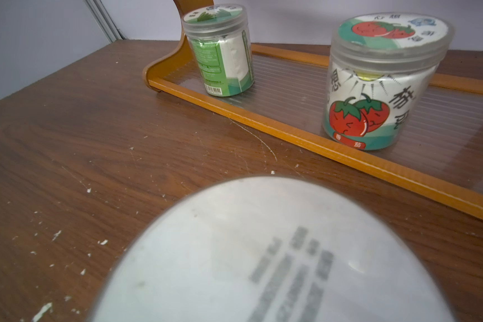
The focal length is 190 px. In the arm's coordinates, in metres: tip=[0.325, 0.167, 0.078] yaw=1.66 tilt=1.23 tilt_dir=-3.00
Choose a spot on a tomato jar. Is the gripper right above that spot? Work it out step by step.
Tomato jar: pixel (389, 49)
Going straight down, the gripper lands at: (271, 301)
Error right in the picture ≈ 0.098 m
Error up in the picture ≈ 0.119 m
Picture right, in the arm's axes = (cos(yaw), sin(yaw)) = (cos(1.66), sin(1.66)) = (-0.089, 0.996)
Picture up, in the arm's axes = (-sin(yaw), cos(yaw)) = (-0.996, -0.089)
Move = error right × picture right + error up × picture up = 0.098 × (-0.089, 0.996) + 0.119 × (-0.996, -0.089) = (-0.127, 0.087) m
Target = tip + move = (0.325, 0.167) + (-0.127, 0.087) = (0.198, 0.254) m
Distance to move = √((-0.127)² + 0.087²) = 0.154 m
Lined up (within 0.02 m)? 0.154 ≥ 0.02, so no
